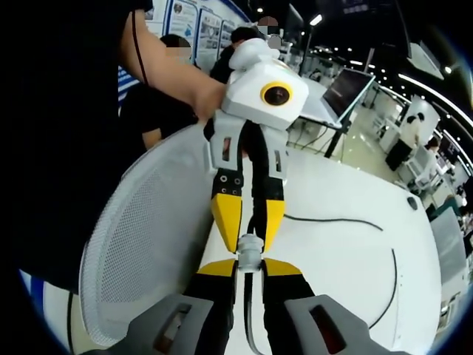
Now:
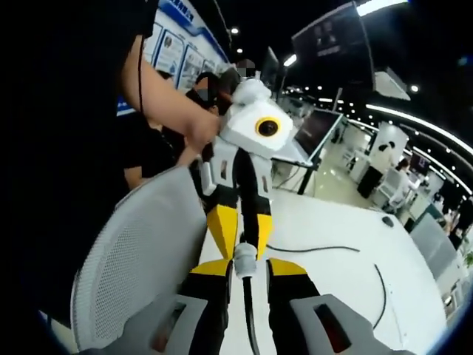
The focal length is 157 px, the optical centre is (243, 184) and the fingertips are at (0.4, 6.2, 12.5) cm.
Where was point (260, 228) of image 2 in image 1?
[269, 216]
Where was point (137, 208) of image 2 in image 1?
[148, 172]
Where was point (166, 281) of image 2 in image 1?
[178, 247]
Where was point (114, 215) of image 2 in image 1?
[122, 184]
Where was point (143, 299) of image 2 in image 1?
[153, 266]
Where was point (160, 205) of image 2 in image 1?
[173, 167]
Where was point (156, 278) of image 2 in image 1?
[167, 244]
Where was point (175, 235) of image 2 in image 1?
[189, 198]
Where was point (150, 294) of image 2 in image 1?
[160, 263]
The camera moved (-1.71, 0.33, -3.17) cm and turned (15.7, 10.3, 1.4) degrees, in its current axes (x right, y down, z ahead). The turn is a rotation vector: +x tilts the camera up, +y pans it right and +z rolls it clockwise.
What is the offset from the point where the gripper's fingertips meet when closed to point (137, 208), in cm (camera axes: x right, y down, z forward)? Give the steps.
Same point in image 1: (148, 172)
Lens distortion: too large to triangulate
Depth by eye ≈ 22.1 cm
Right of the camera ≈ -18.1 cm
Down from the camera ≈ 4.1 cm
From the fingertips = (right, down, depth) − fingertips = (-18.1, 4.1, 22.1) − (0.4, 6.2, 12.5) = (-18.5, -2.1, 9.6) cm
If I closed now, would that point be between the fingertips? no
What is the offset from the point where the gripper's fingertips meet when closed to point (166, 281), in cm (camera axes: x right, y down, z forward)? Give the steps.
Same point in image 1: (178, 247)
Lens distortion: too large to triangulate
Depth by eye ≈ 23.4 cm
Right of the camera ≈ -14.9 cm
Down from the camera ≈ 18.9 cm
From the fingertips = (right, down, depth) − fingertips = (-14.9, 18.9, 23.4) − (0.4, 6.2, 12.5) = (-15.3, 12.7, 10.9) cm
If I closed now, would that point be between the fingertips? no
